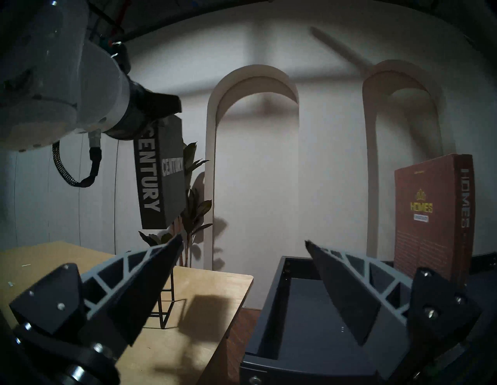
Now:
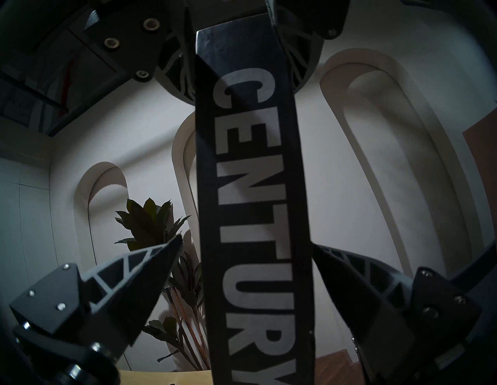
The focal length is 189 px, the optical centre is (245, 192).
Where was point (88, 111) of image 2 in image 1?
[142, 36]
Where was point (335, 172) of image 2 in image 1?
[343, 167]
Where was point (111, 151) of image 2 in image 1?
[158, 80]
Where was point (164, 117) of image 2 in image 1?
[212, 65]
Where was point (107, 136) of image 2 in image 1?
[155, 66]
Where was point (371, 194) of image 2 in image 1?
[365, 197]
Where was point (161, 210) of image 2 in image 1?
[186, 148]
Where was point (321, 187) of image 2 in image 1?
[325, 175]
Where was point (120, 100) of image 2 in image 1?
[176, 36]
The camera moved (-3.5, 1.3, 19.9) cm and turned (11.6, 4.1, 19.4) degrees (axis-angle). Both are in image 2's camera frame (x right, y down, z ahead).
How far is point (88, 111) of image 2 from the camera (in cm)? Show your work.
In image 1: (142, 36)
Lens distortion: too large to triangulate
Depth by eye ≈ 191.6 cm
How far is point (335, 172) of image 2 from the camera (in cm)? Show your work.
In image 1: (343, 167)
Lens distortion: small
Without the rotation = (343, 167) rotated by (-11.6, -4.1, -19.4) degrees = (318, 178)
Parallax in x = 318 - 335 = -17 px
Pixels from centre = 318 - 245 = 73 px
Depth = (focal length * move right - pixels from centre * move ahead) / parallax = (189 * (-3.5) - 73 * 19.9) / (-17) = (-661.5 - 1452.7) / (-17) = -2114.2 / (-17) = 124.4 cm
